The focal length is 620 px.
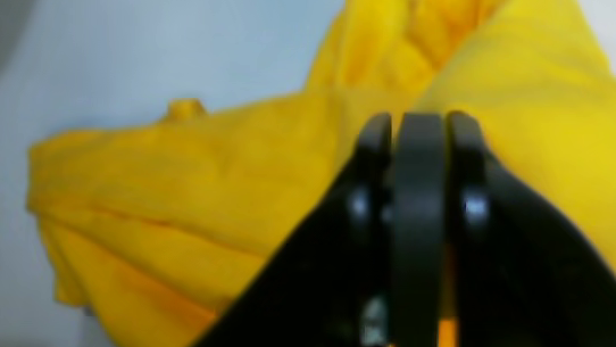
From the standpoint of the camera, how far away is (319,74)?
34.4 centimetres

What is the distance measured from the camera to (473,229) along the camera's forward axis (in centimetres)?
8.8

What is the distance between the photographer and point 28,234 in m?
0.378

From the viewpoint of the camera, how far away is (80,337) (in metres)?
0.350

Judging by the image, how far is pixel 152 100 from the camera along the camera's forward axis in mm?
379

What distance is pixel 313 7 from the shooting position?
36.1 cm

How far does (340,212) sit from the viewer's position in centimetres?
9.2

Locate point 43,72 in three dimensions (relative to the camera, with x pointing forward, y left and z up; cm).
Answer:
(41.1, 15.1, 5.8)

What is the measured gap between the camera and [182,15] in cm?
39.0

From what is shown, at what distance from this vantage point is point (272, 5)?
37.1 centimetres

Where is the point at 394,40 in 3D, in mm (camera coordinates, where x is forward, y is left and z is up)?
(324, -46, 68)
